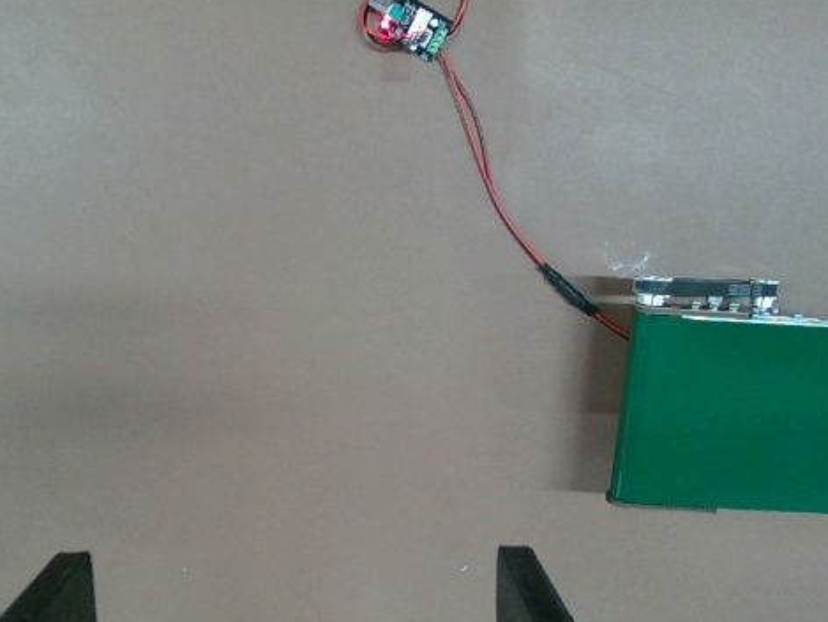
Operator: Work out how far the small circuit board is from the camera's viewpoint. Give it in inches.
Robot: 20.7in
Operator: How wide must the gripper open to fit around the small circuit board? Give it in inches.
Robot: 1.3in
Operator: Sanity check: how long is the small circuit board really? Give it in inches.
Robot: 2.0in
